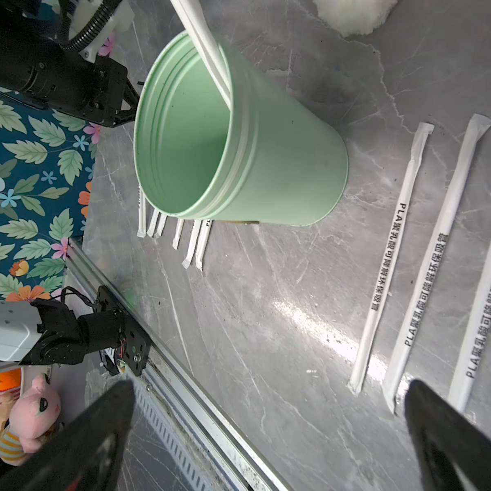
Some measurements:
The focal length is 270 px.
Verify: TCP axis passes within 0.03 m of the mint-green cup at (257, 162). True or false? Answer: False.
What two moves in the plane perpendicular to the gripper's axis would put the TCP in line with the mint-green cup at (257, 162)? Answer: Left: 0.1 in / up: 2.1 in.
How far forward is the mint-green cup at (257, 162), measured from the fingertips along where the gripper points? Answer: ~4.1 in.
